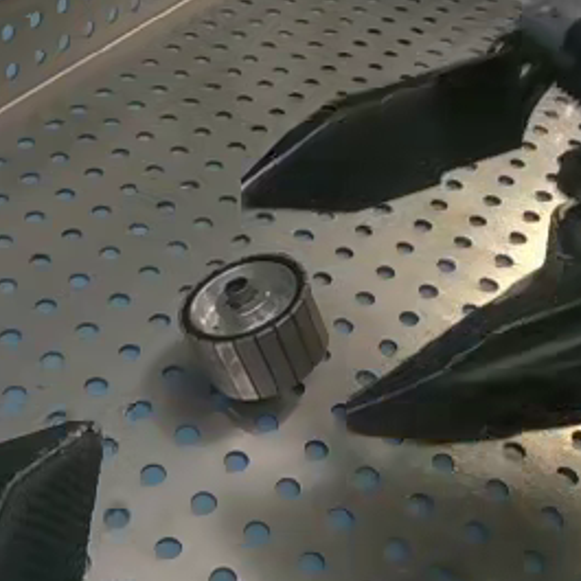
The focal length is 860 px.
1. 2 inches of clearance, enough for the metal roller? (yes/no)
Yes
